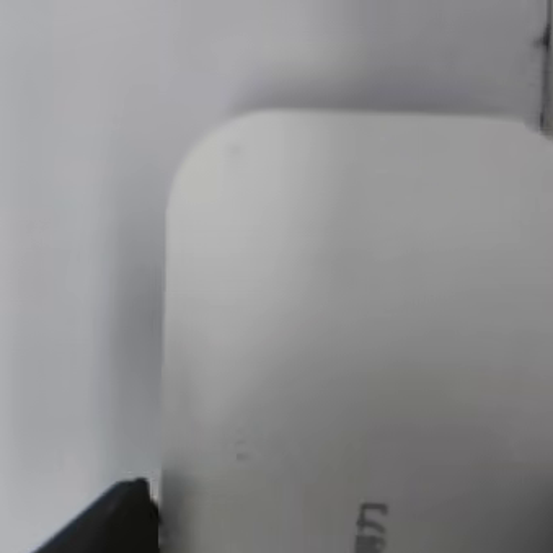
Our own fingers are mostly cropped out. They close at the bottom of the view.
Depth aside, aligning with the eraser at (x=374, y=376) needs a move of zero centimetres right and three centimetres up.
